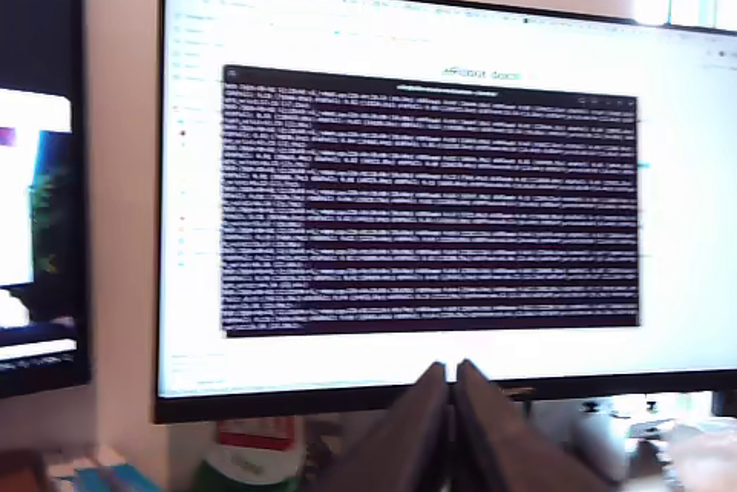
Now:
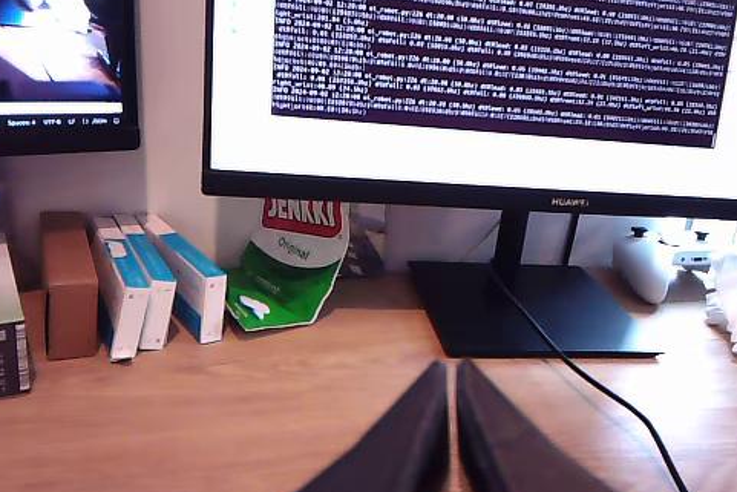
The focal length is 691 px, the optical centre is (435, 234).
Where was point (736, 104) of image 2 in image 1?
[655, 285]
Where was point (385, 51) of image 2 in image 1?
[325, 267]
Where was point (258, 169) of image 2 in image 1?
[207, 392]
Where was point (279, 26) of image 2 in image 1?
[226, 256]
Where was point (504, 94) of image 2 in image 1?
[440, 295]
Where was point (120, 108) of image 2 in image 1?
[72, 344]
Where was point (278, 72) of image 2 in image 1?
[226, 297]
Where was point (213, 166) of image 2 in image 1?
[163, 393]
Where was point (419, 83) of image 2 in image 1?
[359, 293]
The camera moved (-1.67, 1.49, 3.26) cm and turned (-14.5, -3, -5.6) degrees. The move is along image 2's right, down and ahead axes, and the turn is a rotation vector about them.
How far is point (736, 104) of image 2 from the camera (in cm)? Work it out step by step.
In image 1: (655, 285)
Lens distortion: small
With the camera's turn undone = (655, 285) rotated by (14.5, 3, 5.6) degrees = (700, 132)
Parallax in x = 700 - 736 = -36 px
Pixels from centre = 700 - 435 = 265 px
Depth = (focal length * move right - pixels from centre * move ahead) / parallax = (691 * (-1.67) - 265 * 3.26) / (-36) = (-1153.97 - 863.9) / (-36) = -2017.87 / (-36) = 56.1 cm
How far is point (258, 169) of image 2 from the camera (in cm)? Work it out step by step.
In image 1: (207, 392)
Lens distortion: small
With the camera's turn undone = (207, 392) rotated by (14.5, 3, 5.6) degrees = (246, 193)
Parallax in y = 193 - 169 = 24 px
Pixels from centre = 193 - 234 = -41 px
Depth = (focal length * move down - pixels from centre * move ahead) / parallax = (691 * 1.49 - (-41) * 3.26) / 24 = (1029.59 - (-133.66)) / 24 = 1163.25 / 24 = 48.5 cm
